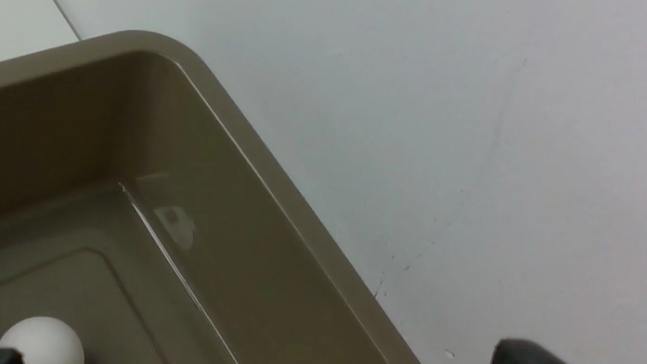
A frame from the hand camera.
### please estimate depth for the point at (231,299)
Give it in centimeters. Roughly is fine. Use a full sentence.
In camera coordinates, the point at (231,299) has a depth of 43 centimetres.

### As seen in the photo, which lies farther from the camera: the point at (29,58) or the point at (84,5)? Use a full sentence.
Between the point at (29,58) and the point at (84,5), the object deeper in the scene is the point at (84,5).

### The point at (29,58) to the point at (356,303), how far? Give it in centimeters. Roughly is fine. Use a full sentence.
The segment joining the point at (29,58) and the point at (356,303) has a length of 19 centimetres.

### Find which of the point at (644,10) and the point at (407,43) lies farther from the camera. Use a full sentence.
Between the point at (644,10) and the point at (407,43), the more distant from the lens is the point at (407,43).

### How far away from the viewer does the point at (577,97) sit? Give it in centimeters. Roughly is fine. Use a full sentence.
The range from the camera to the point at (577,97) is 28 centimetres.

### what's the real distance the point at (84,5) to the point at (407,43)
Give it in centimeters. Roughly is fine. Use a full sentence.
The point at (407,43) lies at a distance from the point at (84,5) of about 27 centimetres.

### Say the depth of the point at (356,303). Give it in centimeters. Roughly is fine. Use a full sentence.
Measured from the camera, the point at (356,303) is 37 centimetres away.

